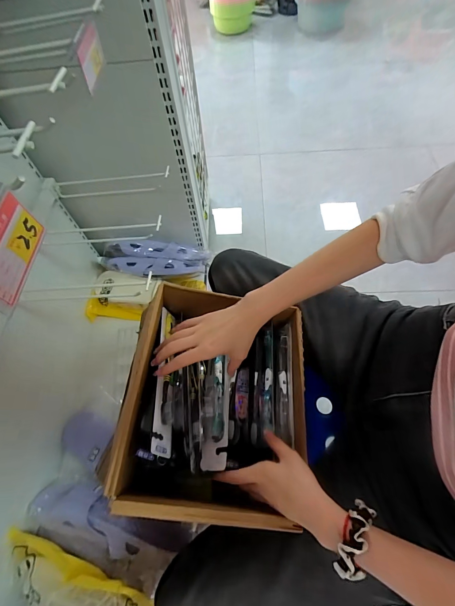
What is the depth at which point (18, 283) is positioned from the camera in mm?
211

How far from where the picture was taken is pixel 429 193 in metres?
0.291

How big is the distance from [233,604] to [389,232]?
0.480 meters

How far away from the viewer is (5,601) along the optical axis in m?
0.578

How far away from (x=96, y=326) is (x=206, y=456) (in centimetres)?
61.3

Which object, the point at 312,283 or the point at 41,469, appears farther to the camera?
the point at 41,469

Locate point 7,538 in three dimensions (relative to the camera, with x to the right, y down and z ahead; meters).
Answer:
(-0.452, 0.484, 0.610)

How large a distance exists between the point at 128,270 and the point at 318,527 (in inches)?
31.92

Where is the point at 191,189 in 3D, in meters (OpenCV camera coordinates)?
(-0.100, -0.316, 0.824)

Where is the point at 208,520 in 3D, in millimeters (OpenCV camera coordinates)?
(-22, 247, 338)

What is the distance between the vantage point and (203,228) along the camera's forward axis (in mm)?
987

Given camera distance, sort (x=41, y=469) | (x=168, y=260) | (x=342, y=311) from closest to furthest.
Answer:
(x=342, y=311) < (x=41, y=469) < (x=168, y=260)

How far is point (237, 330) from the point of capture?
393 millimetres

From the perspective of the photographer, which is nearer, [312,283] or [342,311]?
[312,283]

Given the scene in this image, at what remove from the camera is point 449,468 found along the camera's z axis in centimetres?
29.2

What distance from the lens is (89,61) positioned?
31.8 centimetres

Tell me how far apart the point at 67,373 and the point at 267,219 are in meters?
0.979

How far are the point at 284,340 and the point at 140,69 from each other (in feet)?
1.848

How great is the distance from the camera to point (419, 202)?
29.8 cm

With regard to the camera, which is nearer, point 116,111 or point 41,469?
point 116,111

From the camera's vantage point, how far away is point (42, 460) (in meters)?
0.726

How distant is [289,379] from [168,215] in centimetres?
73.1

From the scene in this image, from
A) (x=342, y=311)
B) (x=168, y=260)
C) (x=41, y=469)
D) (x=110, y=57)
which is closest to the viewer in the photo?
(x=342, y=311)
